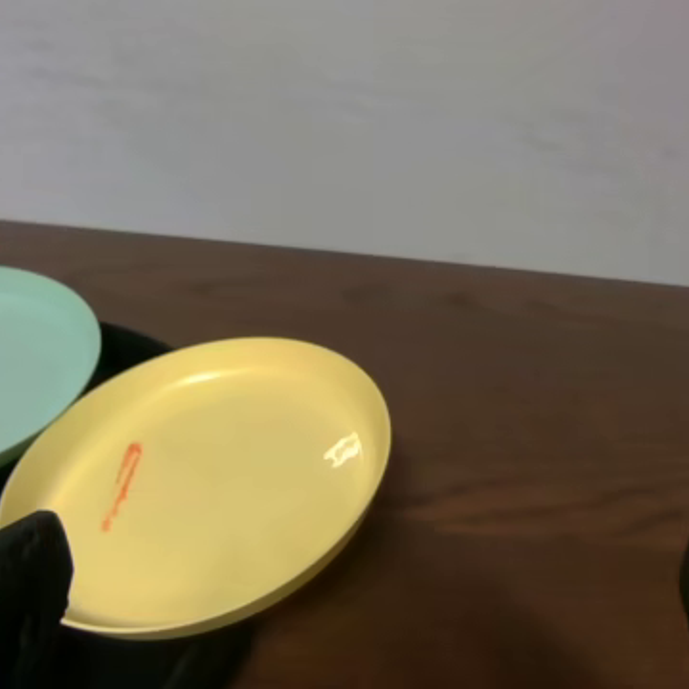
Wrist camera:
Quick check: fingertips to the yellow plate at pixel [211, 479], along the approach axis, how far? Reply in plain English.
188mm or so.
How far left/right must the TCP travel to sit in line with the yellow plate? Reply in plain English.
Something like 81mm left.
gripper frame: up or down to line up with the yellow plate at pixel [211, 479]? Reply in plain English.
It's down.
